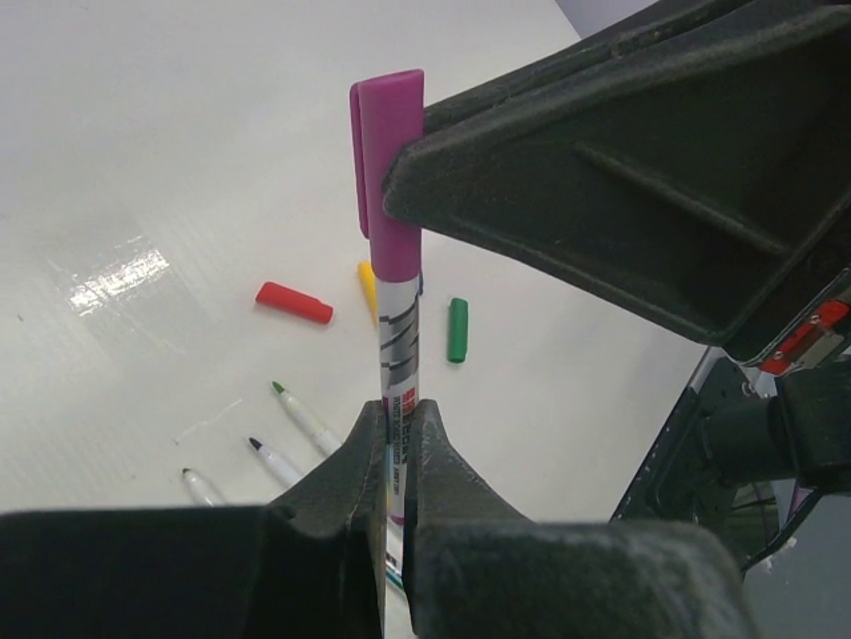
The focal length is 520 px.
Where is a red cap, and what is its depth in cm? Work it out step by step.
Position in the image: (275, 296)
Edge pixels: (259, 290), (331, 314)
Apparent size = sqrt((331 - 259)^2 + (314 - 290)^2) = 76 px
Real size ≈ 4.0 cm
Depth = focal length * real size / apparent size = 520 * 4.0 / 76 = 27.4 cm
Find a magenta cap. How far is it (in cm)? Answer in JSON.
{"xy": [386, 103], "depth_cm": 9.2}
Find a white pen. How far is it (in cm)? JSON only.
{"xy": [306, 420], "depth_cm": 26.5}
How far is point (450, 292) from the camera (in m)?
0.35
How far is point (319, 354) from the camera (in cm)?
28.7
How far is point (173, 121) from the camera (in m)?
0.28
